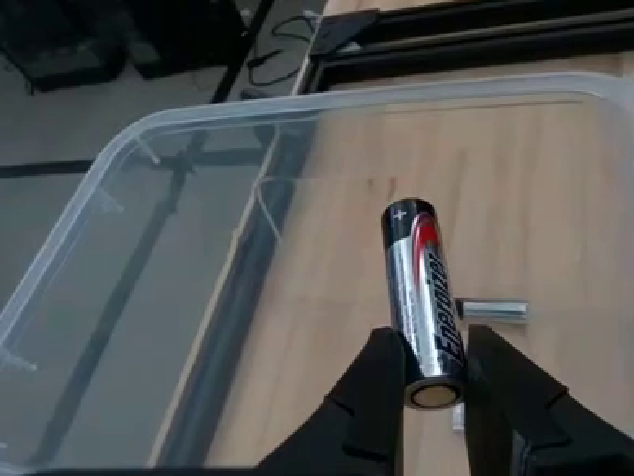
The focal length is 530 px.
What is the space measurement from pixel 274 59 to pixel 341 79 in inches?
65.40

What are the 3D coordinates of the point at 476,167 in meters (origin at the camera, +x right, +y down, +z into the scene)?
(0.116, -0.051, 0.376)

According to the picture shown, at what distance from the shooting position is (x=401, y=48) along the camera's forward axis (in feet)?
1.496

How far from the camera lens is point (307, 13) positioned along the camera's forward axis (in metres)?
2.142

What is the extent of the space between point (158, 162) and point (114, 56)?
2331 mm

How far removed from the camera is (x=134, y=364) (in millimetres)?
281

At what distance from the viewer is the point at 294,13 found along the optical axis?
2.182 metres

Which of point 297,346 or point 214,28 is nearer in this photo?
point 297,346

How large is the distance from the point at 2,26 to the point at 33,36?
0.125m

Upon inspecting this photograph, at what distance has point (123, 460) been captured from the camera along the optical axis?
264 millimetres

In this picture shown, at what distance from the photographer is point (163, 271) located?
30.6 centimetres

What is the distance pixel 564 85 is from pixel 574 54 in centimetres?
25.0

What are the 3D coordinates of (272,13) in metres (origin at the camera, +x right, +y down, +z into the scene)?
(-0.177, -0.927, 2.250)

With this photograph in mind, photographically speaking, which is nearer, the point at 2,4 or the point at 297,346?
the point at 297,346

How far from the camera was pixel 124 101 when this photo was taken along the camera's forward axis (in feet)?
7.398

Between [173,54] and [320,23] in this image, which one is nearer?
[320,23]

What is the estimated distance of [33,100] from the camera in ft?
8.400
